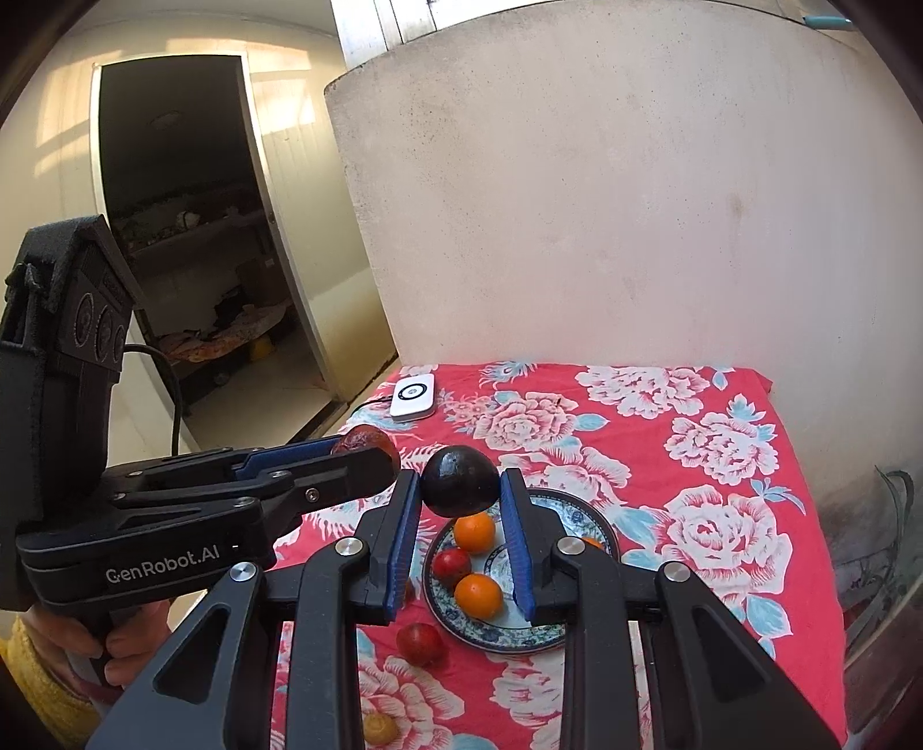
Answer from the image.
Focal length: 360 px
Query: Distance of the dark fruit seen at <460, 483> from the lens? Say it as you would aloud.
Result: four inches
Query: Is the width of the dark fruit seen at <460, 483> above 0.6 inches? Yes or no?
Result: yes
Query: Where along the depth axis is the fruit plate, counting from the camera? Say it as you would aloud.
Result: eight inches
